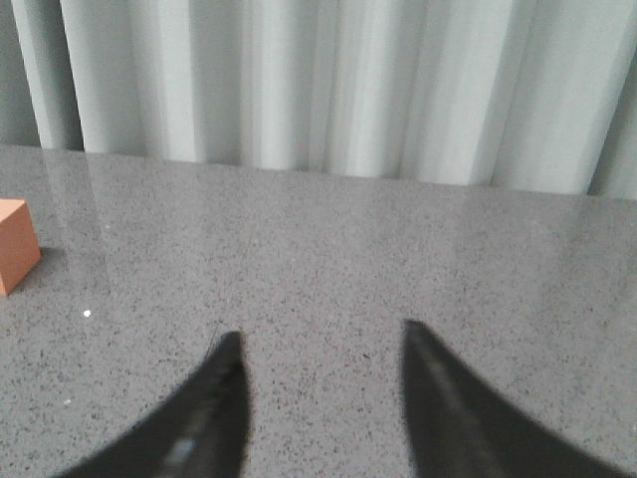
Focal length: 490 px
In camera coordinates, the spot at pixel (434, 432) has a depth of 86 mm.
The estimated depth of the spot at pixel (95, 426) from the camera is 319 mm.
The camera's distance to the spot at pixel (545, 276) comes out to 510 mm.
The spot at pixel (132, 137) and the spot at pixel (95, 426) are 498 mm apart.
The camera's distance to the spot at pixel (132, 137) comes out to 724 mm.
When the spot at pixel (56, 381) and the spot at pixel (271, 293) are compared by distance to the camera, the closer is the spot at pixel (56, 381).
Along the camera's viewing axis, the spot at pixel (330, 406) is 345 mm out.
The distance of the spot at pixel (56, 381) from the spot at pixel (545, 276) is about 454 mm.
